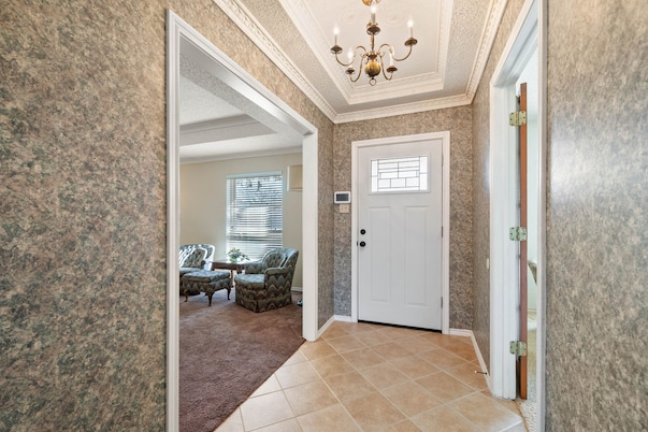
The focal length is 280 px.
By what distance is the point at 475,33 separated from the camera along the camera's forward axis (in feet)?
6.58

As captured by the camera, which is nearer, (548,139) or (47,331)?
(47,331)

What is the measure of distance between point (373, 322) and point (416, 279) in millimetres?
746

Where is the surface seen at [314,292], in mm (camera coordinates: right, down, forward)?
(-100, 823, 2984)

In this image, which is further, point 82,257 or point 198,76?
point 198,76

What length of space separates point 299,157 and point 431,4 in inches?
136

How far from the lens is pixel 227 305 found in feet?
14.0

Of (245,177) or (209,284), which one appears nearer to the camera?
(209,284)

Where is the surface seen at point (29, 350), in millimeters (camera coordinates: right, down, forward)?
(-891, 409, 854)

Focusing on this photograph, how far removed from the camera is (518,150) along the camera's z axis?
1899 millimetres

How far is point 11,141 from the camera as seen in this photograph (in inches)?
32.1

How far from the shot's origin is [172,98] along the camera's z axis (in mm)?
1328

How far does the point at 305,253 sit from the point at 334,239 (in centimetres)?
64

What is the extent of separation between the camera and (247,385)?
2151mm

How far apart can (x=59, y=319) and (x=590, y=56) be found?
5.96ft

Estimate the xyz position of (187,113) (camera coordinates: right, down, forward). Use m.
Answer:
(-1.85, -1.39, 3.78)

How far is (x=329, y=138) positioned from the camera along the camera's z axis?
11.2 feet

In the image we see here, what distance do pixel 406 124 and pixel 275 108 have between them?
5.52 feet

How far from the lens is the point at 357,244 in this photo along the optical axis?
342cm

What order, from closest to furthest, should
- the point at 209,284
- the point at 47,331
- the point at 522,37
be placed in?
the point at 47,331 < the point at 522,37 < the point at 209,284

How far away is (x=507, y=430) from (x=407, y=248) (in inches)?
71.6

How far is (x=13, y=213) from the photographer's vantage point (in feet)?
2.70

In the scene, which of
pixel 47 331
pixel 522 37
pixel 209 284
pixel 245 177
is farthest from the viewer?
pixel 245 177
